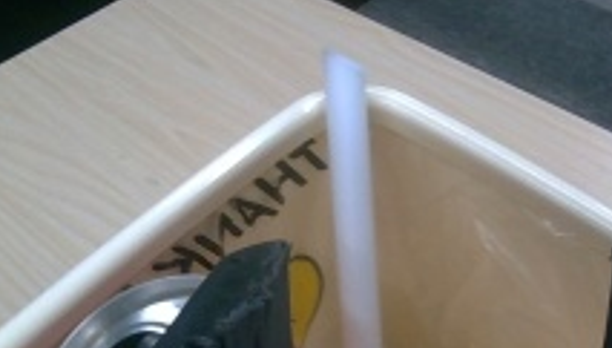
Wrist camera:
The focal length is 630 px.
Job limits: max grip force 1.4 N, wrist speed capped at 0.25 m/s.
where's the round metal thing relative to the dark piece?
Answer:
The round metal thing is next to the dark piece, on its left and partly covered by it.
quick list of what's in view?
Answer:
cream-rimmed bin, white stick, silver round metal top, dark gripper-like piece
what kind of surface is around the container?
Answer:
light wood-grain surface
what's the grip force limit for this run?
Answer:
The max grip force is 1.4 N.
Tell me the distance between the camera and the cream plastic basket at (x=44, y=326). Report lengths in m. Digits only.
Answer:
0.159
